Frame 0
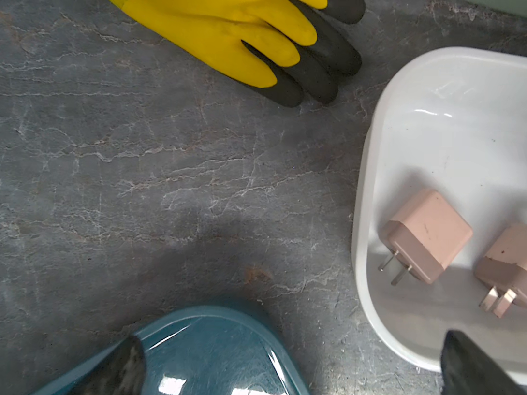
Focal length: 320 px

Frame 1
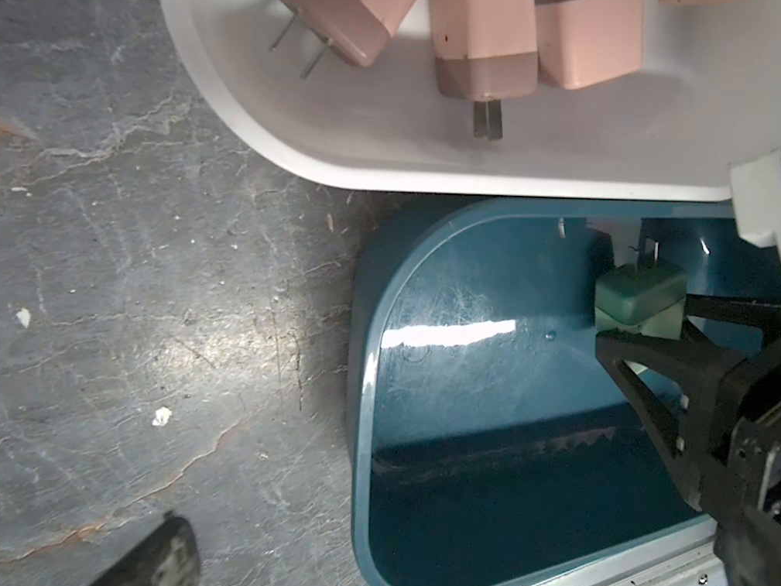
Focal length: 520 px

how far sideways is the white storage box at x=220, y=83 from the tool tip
2.3 in to the left

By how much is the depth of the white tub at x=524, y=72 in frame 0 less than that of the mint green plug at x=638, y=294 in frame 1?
2.9 in

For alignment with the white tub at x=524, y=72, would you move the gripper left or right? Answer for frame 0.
right

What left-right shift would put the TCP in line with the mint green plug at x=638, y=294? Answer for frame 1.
3.5 in to the right

